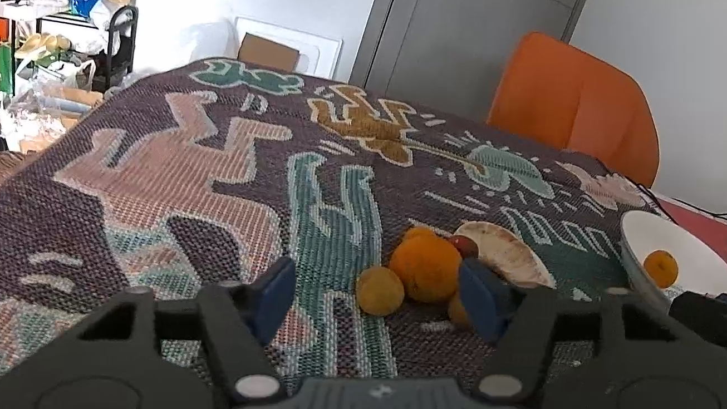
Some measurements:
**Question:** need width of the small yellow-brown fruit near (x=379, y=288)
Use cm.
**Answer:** 2.6 centimeters

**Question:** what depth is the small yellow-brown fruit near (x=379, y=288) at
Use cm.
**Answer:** 21.4 centimeters

